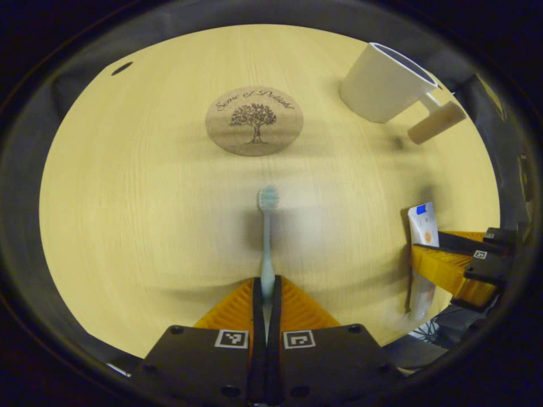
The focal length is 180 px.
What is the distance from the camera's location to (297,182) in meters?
0.156

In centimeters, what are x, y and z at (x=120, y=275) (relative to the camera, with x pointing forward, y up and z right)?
(12.5, -8.5, -15.8)

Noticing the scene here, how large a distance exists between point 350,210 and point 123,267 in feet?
0.778

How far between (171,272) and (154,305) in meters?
0.055

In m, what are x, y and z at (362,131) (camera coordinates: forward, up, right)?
(0.173, 0.094, 0.105)

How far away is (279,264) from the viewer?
0.475 feet

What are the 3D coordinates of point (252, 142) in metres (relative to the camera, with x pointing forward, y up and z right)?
(0.158, 0.064, -0.017)

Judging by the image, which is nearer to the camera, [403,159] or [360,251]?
[360,251]

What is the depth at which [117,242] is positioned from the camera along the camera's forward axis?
5.17 inches

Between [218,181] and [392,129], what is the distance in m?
0.226

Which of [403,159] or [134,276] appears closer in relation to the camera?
[134,276]

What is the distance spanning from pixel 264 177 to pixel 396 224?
0.494 ft

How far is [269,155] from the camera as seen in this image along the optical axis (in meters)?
0.158

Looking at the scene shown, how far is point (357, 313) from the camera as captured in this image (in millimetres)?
144

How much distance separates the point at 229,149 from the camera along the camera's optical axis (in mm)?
155

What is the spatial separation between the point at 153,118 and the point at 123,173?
0.080 metres

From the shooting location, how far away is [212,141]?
0.511 ft

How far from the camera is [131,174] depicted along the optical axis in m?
0.143

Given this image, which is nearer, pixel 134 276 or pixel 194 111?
pixel 134 276

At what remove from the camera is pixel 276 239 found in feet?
0.484
